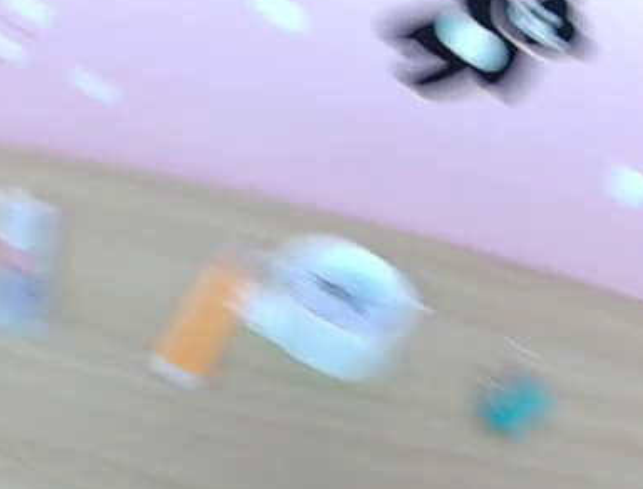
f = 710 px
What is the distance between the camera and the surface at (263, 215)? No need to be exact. 58 centimetres
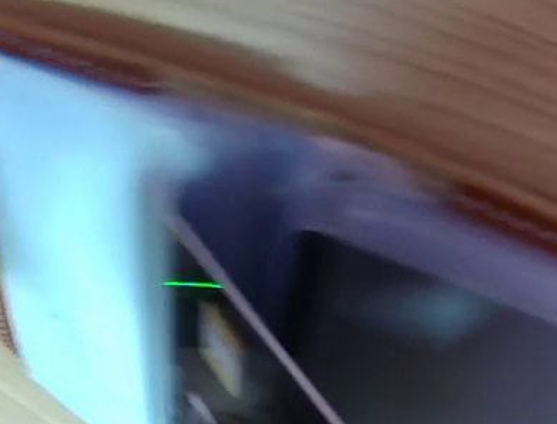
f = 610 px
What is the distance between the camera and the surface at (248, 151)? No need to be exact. 8 centimetres
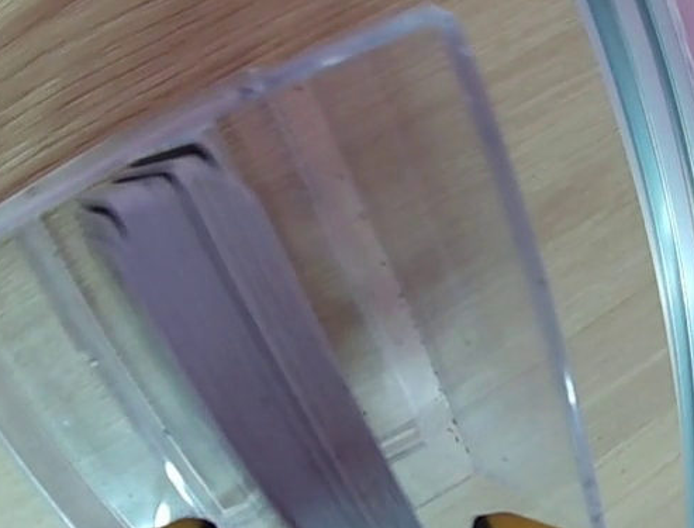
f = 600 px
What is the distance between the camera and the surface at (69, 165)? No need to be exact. 12 centimetres
